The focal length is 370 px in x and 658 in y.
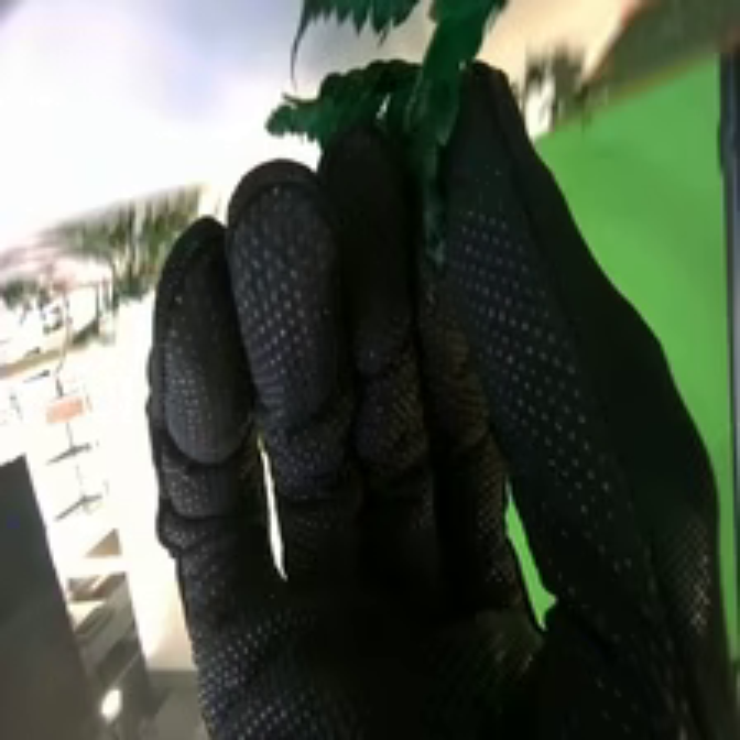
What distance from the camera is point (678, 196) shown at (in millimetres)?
450

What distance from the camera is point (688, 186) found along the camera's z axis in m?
0.445

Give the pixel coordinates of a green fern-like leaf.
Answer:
(437, 100)

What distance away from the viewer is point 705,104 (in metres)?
0.424

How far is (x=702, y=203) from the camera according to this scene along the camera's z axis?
1.452 feet

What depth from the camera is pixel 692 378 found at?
475 mm

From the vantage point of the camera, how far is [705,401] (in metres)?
0.472
